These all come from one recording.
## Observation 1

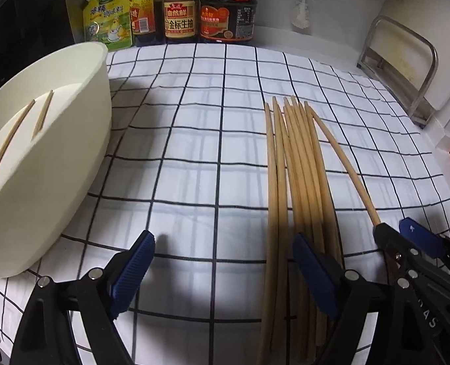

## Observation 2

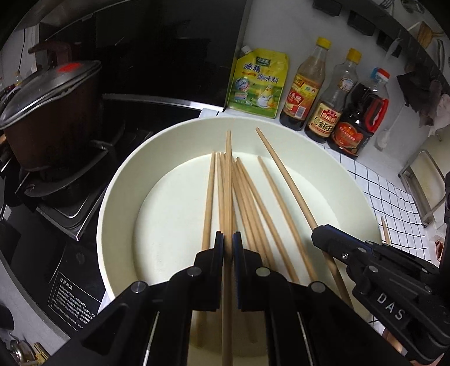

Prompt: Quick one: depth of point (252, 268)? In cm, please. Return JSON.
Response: {"answer_cm": 8.0}

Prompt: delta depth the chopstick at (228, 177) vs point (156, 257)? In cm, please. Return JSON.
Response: {"answer_cm": 5.8}

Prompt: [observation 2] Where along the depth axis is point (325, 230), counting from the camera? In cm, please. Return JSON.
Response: {"answer_cm": 12.7}

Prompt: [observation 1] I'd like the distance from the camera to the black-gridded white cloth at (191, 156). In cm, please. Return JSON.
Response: {"answer_cm": 16.7}

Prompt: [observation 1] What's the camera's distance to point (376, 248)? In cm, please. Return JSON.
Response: {"answer_cm": 12.8}

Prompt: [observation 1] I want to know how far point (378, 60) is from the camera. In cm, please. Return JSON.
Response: {"answer_cm": 33.6}

